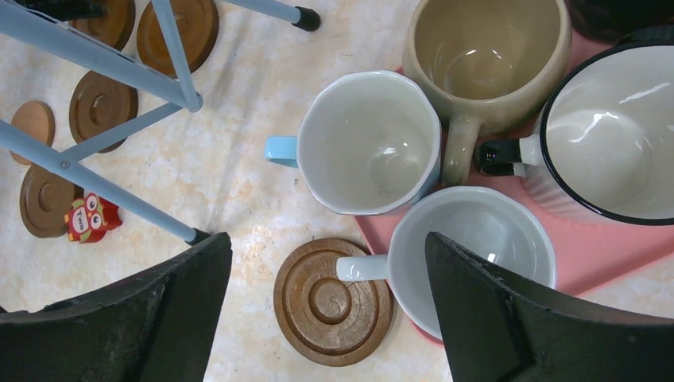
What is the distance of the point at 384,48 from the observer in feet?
1.025

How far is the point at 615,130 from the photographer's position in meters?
0.244

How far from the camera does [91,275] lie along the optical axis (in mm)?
419

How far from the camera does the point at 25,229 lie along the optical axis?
1.545 feet

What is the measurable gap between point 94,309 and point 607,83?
0.267 meters

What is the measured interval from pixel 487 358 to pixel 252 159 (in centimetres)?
30.0

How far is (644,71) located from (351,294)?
24.4cm

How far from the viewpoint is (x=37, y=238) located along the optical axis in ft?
1.511

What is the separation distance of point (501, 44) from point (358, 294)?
22.7 centimetres

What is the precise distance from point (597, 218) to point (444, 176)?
0.273 feet

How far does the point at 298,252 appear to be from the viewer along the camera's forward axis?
31.7 centimetres

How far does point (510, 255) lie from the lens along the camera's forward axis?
0.260 meters

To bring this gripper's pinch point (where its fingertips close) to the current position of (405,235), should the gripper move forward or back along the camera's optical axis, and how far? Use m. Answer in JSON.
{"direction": "forward", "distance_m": 0.061}

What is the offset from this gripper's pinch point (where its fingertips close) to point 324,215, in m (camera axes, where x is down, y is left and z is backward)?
(0.000, 0.008, -0.170)

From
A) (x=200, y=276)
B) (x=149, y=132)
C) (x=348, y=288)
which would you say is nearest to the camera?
(x=200, y=276)

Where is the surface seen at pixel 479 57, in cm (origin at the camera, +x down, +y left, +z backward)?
(-10.5, -11.1, -26.6)

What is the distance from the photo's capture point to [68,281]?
1.418 ft

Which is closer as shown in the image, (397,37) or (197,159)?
(397,37)

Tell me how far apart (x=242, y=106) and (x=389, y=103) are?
0.198 metres

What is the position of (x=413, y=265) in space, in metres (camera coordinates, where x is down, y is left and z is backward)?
(0.045, -0.047, -0.213)

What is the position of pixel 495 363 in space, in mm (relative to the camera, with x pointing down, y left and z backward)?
(43, -40, -86)

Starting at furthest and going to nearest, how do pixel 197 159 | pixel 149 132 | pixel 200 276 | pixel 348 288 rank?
1. pixel 149 132
2. pixel 197 159
3. pixel 348 288
4. pixel 200 276

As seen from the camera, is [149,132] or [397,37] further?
[149,132]

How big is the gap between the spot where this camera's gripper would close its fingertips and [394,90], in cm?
10.2

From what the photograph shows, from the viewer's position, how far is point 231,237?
35.2 cm

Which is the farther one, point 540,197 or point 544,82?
point 540,197

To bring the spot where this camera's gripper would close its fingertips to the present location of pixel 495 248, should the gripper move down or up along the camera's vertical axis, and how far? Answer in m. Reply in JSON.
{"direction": "down", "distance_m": 0.022}
